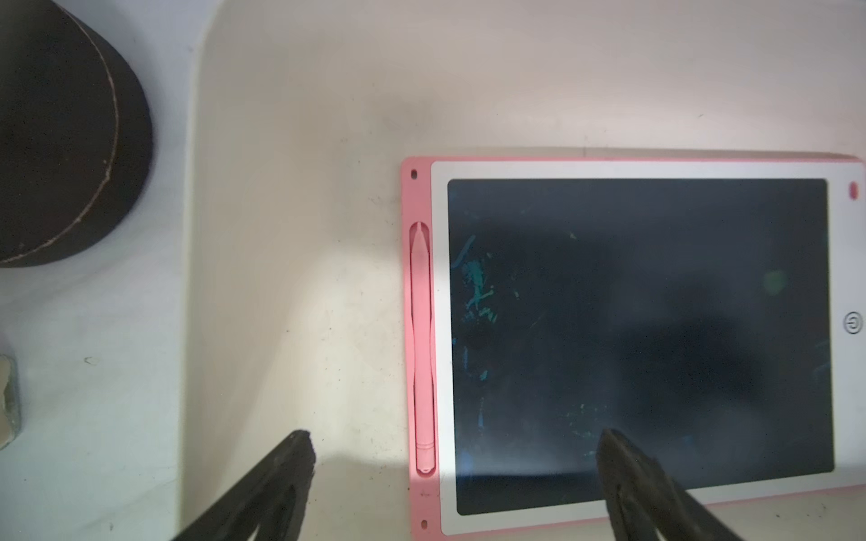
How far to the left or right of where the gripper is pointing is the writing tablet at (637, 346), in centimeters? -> It comes to 10.3 centimeters right.
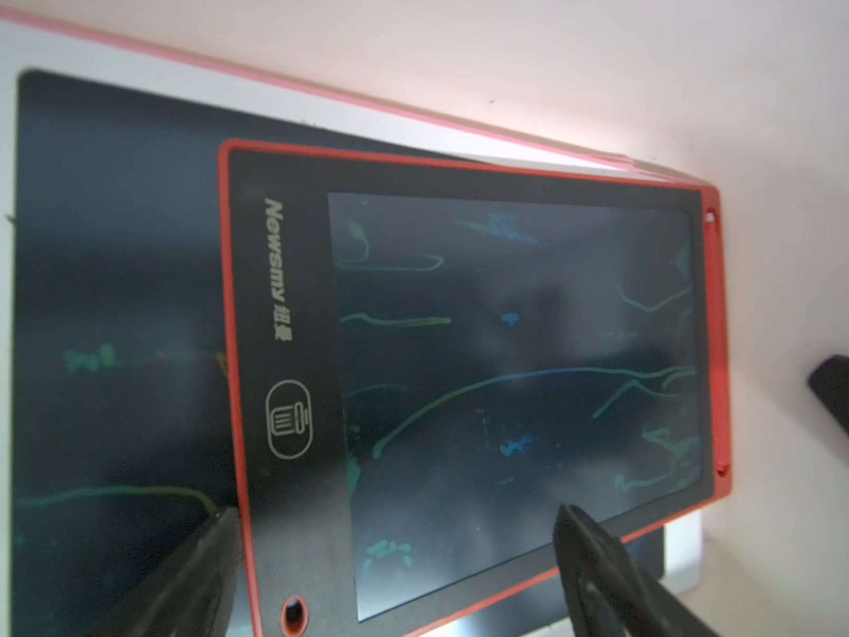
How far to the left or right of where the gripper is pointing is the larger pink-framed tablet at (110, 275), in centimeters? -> It comes to 6.9 centimeters left.
